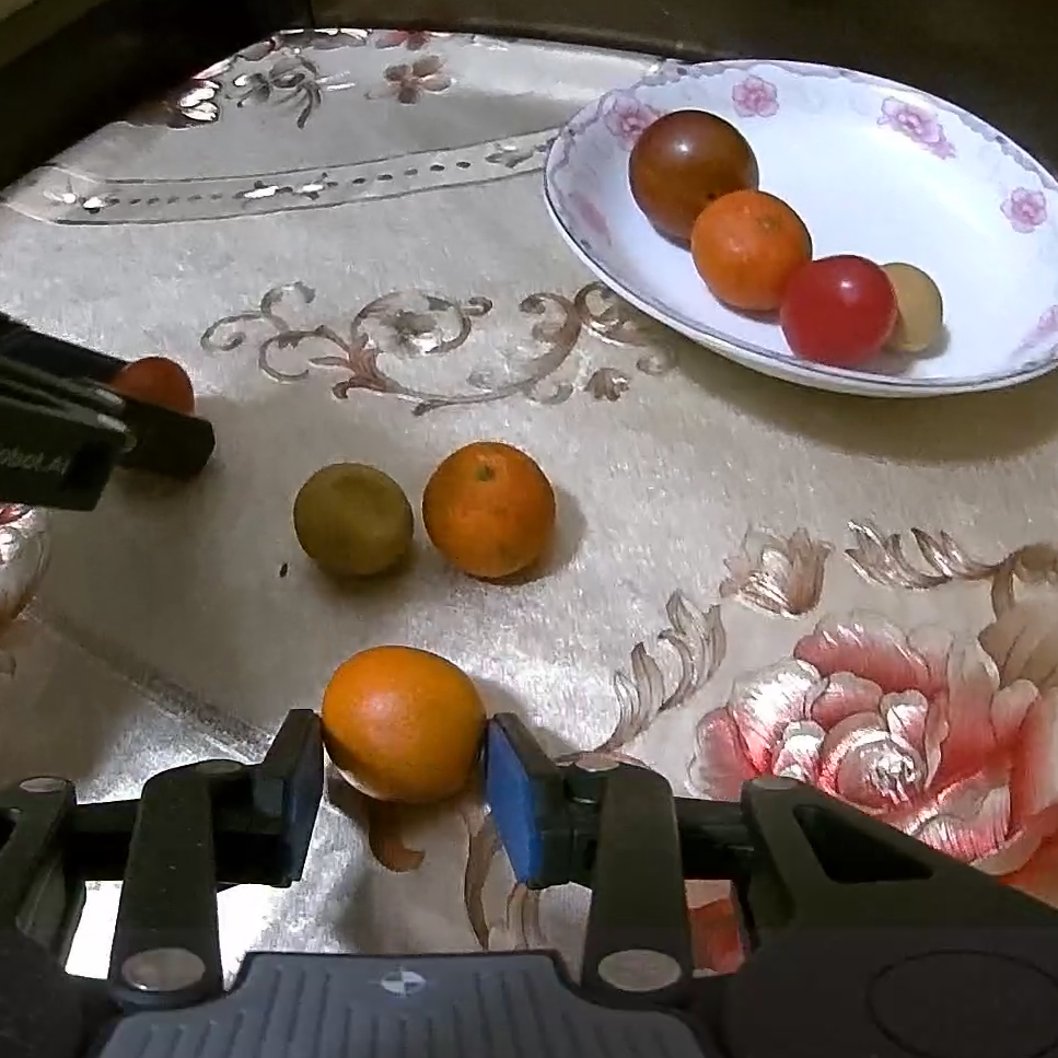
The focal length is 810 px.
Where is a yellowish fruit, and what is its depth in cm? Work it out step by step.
Position in the image: (351, 511)
Edges: (293, 520), (413, 520)
Size in pixels = 413 - 293 = 120 px
Physical size ~ 2.8 cm
Depth = focal length * physical size / size in pixels = 810 * 2.8 / 120 = 18.9 cm
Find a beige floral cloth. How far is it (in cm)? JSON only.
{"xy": [1026, 591], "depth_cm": 15.4}
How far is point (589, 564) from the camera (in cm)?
18.7
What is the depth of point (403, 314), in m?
0.248
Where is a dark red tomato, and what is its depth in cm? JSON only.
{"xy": [838, 309], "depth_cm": 17.3}
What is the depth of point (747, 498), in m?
0.187
